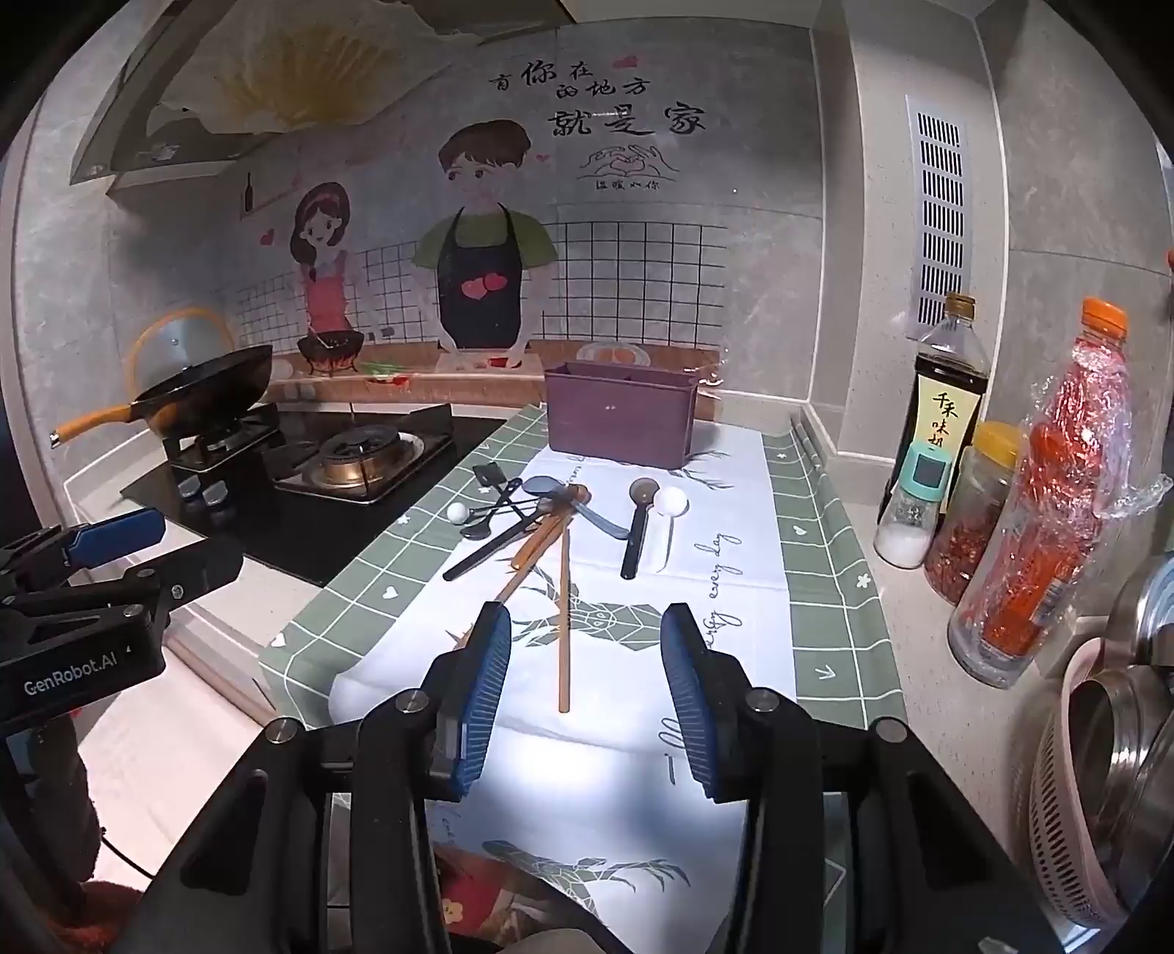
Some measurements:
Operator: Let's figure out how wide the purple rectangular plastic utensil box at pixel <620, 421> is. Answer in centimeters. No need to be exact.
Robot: 18 cm.
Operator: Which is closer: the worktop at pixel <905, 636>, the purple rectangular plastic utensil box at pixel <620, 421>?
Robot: The worktop.
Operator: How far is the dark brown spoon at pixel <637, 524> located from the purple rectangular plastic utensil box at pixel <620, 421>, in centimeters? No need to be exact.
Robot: 16 cm.
